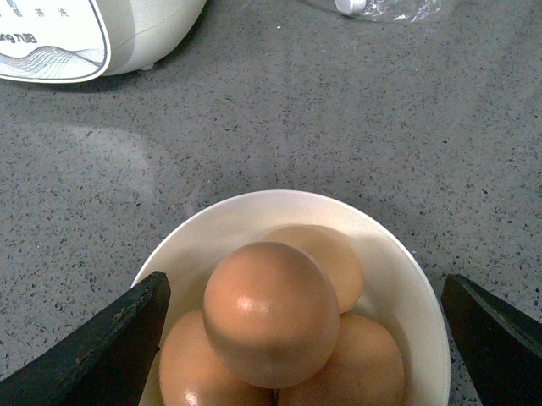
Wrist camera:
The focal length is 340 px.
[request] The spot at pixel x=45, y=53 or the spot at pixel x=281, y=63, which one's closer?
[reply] The spot at pixel x=45, y=53
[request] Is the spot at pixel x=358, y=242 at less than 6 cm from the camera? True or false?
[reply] False
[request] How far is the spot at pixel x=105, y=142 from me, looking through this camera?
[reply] 24.2 cm
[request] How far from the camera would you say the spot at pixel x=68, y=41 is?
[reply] 21.8 cm
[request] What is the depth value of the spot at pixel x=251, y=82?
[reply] 26.8 cm
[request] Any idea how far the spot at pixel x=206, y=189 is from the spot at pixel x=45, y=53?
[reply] 14.7 cm
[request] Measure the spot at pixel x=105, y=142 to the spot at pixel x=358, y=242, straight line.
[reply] 19.5 cm
